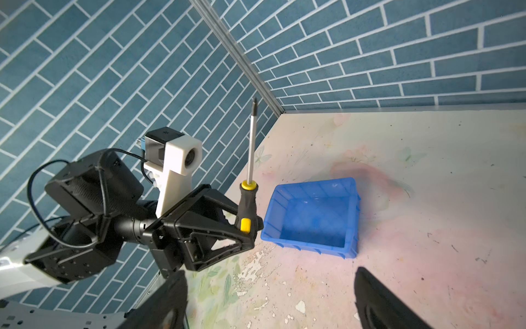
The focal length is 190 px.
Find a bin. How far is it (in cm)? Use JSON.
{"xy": [313, 185], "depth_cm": 42.3}
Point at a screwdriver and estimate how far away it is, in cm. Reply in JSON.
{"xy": [248, 205], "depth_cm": 20.3}
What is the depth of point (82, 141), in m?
0.525
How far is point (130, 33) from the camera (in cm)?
53.0
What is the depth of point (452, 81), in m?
0.360
